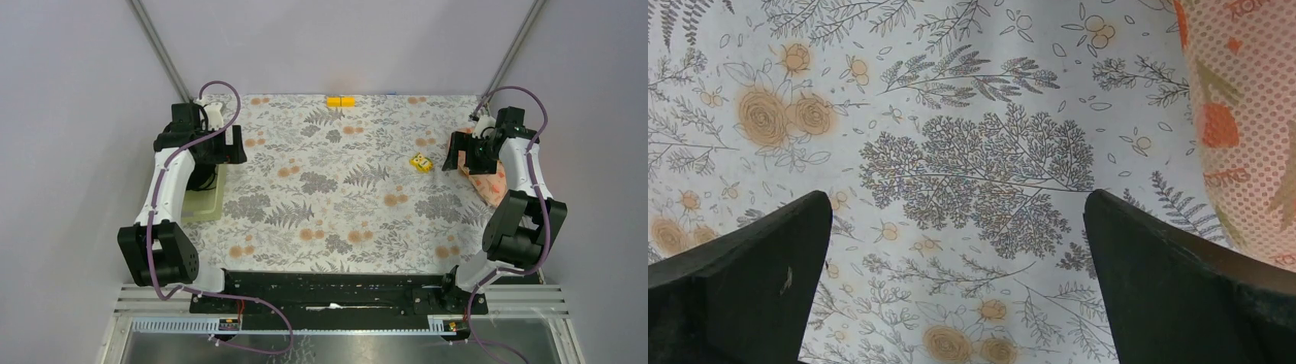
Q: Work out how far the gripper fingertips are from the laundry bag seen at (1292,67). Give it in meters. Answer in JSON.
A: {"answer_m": 0.141}
